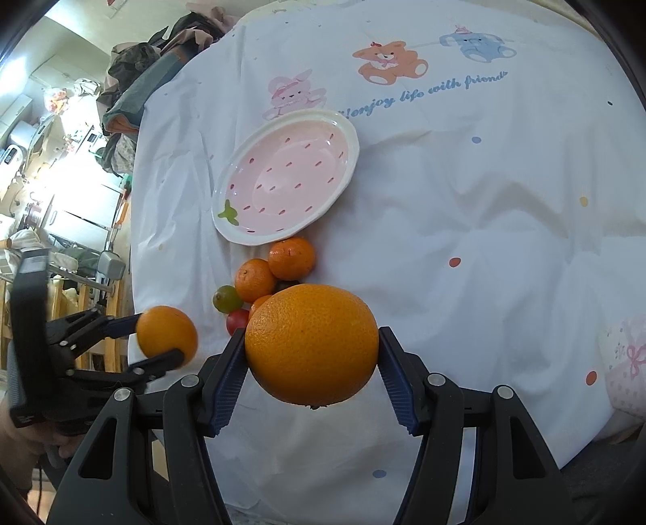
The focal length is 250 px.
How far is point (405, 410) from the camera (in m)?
0.067
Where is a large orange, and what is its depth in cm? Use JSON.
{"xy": [313, 338], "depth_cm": 8.8}
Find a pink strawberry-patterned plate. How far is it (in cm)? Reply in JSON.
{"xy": [286, 175], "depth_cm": 29.3}
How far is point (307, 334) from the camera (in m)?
0.089
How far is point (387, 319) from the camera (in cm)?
18.5
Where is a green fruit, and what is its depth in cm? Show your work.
Position in the image: (227, 301)
Opposite edges: (219, 288), (233, 311)
Apparent size = sqrt((233 - 219)**2 + (311 - 288)**2) = 27 px
Actual size ~ 2.8 cm
Distance from the camera = focal length * actual size / apparent size = 250 * 2.8 / 27 = 25.9 cm
